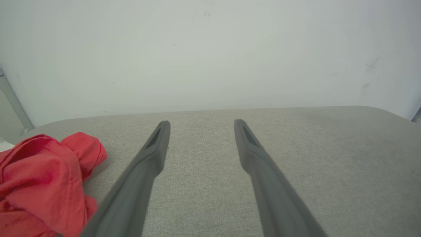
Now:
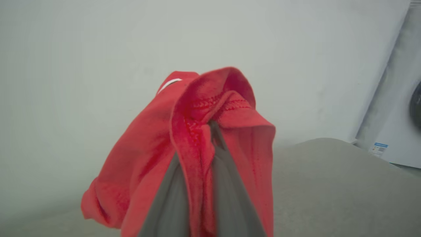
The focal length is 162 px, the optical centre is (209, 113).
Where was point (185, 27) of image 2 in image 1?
out of view
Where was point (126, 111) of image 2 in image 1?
[184, 51]
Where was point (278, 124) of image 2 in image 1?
[316, 87]
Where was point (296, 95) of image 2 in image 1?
[339, 60]
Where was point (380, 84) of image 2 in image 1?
out of view
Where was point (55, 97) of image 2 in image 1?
[137, 33]
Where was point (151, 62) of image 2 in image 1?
[208, 10]
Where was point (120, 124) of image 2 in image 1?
[179, 62]
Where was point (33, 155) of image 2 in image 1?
[116, 78]
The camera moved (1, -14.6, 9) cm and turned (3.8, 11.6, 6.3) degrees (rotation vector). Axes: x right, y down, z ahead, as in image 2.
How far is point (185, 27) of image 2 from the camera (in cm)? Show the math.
Match in image 1: out of view, so can't triangulate
Depth by eye ≈ 39.9 cm
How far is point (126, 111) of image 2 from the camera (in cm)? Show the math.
Match in image 1: (184, 51)
Lens distortion: small
With the camera's turn undone = (184, 51) rotated by (-3.8, -11.6, -6.3) degrees = (143, 65)
Disparity in y = 65 - 111 = -46 px
Pixels from centre = 65 - 113 = -48 px
Depth = (focal length · move down - pixels from centre · move ahead) / disparity = (162 · (-14.6) - (-48) · 9) / (-46) = (-2365.2 - (-432)) / (-46) = -1933.2 / (-46) = 42.0 cm
